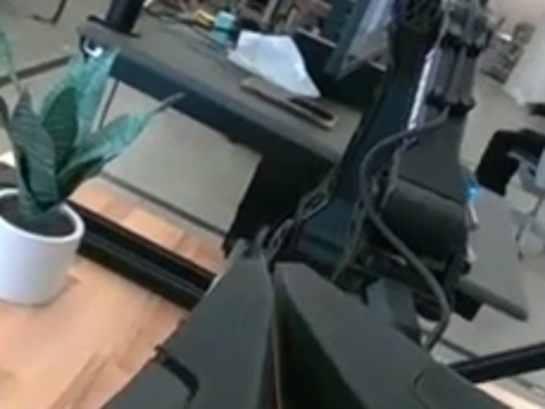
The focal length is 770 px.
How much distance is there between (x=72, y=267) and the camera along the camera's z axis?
0.797 meters

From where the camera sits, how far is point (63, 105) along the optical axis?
737 mm

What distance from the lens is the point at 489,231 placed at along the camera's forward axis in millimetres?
1505

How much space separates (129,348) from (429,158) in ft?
1.107

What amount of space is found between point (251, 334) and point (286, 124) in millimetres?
1191

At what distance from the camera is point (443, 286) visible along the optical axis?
1.711 feet

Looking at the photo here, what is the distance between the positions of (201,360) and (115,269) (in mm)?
781

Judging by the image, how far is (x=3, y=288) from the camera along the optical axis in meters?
0.709

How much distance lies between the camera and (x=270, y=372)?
0.079 metres

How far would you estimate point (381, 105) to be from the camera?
726mm

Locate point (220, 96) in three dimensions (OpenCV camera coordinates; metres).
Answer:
(-0.088, -0.177, 1.250)

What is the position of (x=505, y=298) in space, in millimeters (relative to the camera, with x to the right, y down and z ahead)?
(355, 143, 1233)

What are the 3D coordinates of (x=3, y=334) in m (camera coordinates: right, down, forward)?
(-0.233, 0.112, 0.653)

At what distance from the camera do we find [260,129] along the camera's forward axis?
1.218 m

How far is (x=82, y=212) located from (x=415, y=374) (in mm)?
895

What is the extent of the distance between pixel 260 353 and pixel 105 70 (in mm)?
737

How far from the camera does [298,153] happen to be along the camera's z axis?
120.8cm
